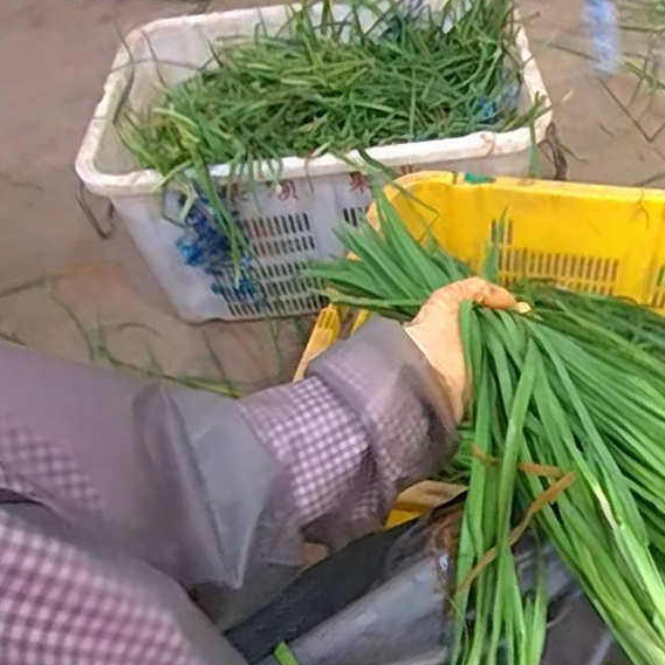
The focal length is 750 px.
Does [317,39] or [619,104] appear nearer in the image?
[317,39]

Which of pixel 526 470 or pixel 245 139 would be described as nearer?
pixel 526 470

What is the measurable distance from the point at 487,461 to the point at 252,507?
141 mm

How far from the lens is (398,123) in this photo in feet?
3.742

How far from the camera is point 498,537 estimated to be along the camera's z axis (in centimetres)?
42.8

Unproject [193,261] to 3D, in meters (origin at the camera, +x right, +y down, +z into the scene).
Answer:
(-0.211, -0.113, 1.188)

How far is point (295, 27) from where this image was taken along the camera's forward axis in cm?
128.9

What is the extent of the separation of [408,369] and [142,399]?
0.165 m

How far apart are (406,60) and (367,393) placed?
3.101 ft

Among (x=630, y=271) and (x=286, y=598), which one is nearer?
(x=286, y=598)

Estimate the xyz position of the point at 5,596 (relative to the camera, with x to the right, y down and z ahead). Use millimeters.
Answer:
(-101, 82, 251)

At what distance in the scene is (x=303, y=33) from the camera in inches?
51.15

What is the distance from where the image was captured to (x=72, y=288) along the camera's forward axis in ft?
4.932

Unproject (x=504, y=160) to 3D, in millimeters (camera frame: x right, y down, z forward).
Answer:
(241, -240, 1010)

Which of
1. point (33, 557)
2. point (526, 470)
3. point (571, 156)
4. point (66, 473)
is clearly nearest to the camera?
point (33, 557)

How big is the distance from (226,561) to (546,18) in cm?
185.0

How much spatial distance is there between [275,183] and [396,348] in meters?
0.625

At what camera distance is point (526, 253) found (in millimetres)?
1004

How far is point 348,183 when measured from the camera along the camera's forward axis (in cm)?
105.6

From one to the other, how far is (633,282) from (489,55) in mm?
476

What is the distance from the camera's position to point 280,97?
43.82 inches

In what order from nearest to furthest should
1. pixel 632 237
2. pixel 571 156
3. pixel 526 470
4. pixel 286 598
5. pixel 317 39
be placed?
pixel 526 470, pixel 286 598, pixel 632 237, pixel 317 39, pixel 571 156

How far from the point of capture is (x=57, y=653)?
0.262m
